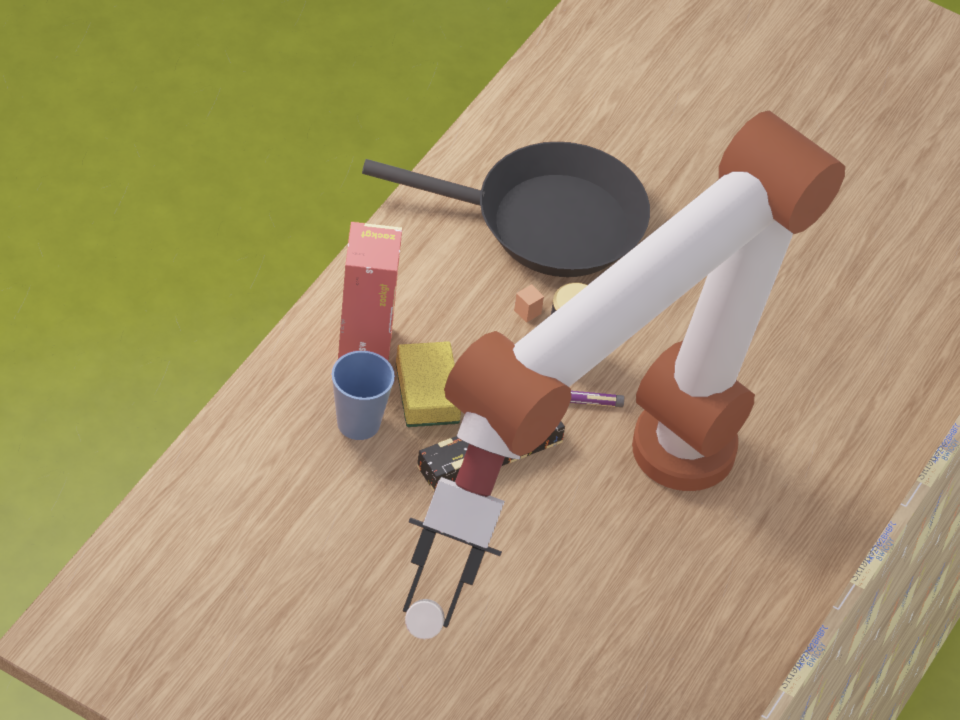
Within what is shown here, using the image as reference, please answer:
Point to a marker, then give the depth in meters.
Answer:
[597, 399], 4.116 meters

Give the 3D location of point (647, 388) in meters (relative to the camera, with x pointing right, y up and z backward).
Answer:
(0.217, -0.037, -3.982)

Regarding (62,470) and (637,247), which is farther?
(62,470)

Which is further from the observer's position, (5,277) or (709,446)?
(5,277)

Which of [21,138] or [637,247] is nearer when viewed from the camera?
[637,247]

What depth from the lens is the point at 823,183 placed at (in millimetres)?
3715

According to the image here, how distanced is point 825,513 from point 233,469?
78.0 cm

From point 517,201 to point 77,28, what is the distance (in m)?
1.582

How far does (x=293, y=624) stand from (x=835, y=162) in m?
0.889

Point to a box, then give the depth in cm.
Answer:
(369, 289), 400.6 cm

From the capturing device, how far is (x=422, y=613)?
3.747 m

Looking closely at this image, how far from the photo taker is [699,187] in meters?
4.396

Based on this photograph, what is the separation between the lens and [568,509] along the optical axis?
4014mm

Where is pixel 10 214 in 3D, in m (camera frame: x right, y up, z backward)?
(-0.819, 0.254, -5.357)

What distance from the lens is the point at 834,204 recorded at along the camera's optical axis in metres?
4.398

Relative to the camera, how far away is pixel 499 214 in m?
4.325

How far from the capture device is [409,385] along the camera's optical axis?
13.352 feet

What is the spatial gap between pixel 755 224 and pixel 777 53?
0.915 m

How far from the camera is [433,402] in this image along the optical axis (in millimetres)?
4055
